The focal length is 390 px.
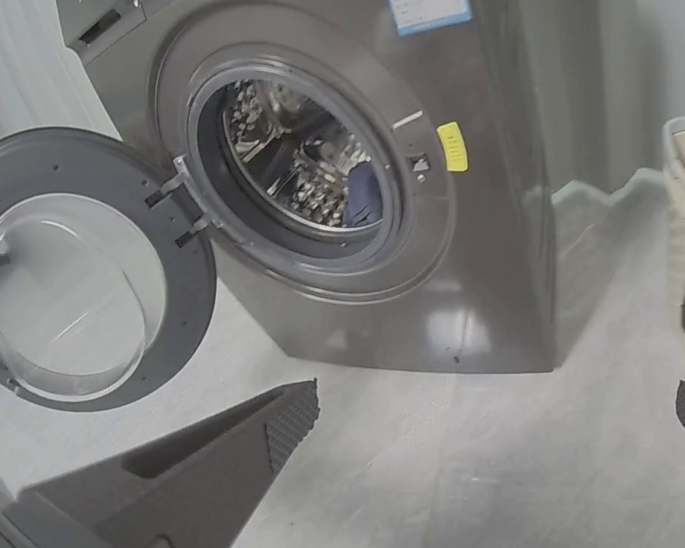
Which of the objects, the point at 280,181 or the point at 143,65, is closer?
the point at 143,65

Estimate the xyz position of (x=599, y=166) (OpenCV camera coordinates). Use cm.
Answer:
(62.6, -25.5, 78.3)

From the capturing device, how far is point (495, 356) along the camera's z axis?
24.39 inches

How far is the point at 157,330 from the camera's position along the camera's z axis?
66.6cm

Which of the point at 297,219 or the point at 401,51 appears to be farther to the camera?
the point at 297,219

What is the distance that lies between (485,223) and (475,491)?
43.8cm

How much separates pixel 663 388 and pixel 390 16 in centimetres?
67.7

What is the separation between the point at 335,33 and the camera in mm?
327

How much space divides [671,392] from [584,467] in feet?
0.64

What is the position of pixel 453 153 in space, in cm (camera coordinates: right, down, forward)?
(10.8, -12.1, 36.4)

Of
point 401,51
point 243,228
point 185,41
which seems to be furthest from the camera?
point 243,228

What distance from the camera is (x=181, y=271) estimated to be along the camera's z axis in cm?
63.9

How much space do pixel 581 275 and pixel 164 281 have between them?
78.9 cm

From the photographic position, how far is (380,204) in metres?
0.63

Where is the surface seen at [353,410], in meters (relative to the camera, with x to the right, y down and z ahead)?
(0.012, 0.272, 0.789)

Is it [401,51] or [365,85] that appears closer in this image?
[401,51]

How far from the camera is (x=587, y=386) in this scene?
1.879ft

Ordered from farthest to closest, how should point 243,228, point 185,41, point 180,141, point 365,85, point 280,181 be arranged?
1. point 280,181
2. point 243,228
3. point 180,141
4. point 185,41
5. point 365,85

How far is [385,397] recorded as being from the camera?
0.77 m

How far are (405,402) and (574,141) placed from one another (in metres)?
0.74

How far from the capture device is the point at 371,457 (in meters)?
0.70

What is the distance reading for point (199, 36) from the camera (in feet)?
1.33

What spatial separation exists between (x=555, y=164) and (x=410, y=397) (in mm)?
657
